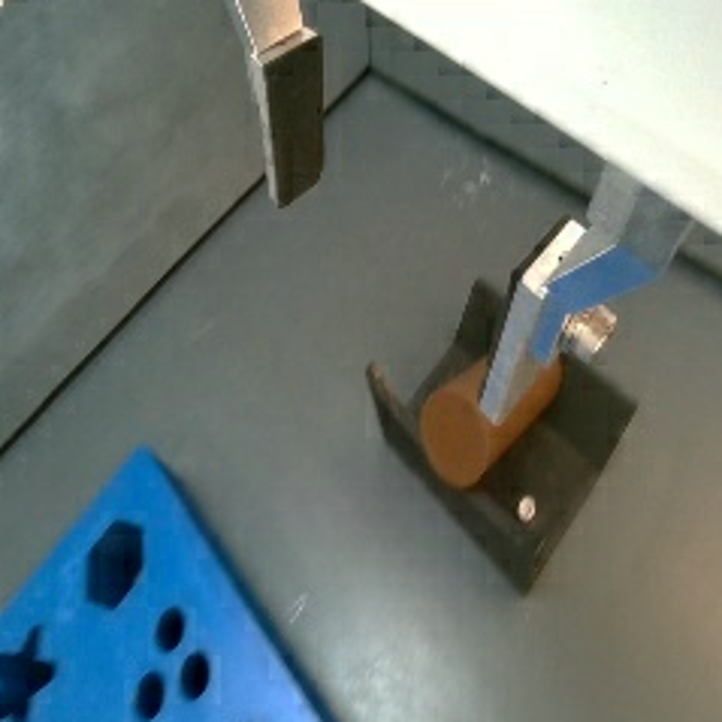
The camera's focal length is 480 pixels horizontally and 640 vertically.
So how far away from us is the point at (37, 22) in this picture?
[a] 1.128 m
[b] 1.897 m
[c] 0.671 m
[d] 0.399 m
d
Which sits closer to the camera, the point at (252, 388) or the point at (188, 110), in this frame?
[a] the point at (252, 388)
[b] the point at (188, 110)
a
Which is further into the scene, the point at (364, 83) or the point at (524, 309)?
[a] the point at (524, 309)
[b] the point at (364, 83)
b
If I drew a straight line from the point at (252, 388) to the point at (539, 708), how long would it be?
[a] 0.260 m
[b] 0.398 m
a
What depth does the camera see the point at (361, 530) at?
[a] 0.515 m
[b] 0.830 m
[c] 0.320 m
c
What distance is there between the point at (188, 110) and the point at (37, 22)?
[a] 0.127 m
[b] 0.066 m
a
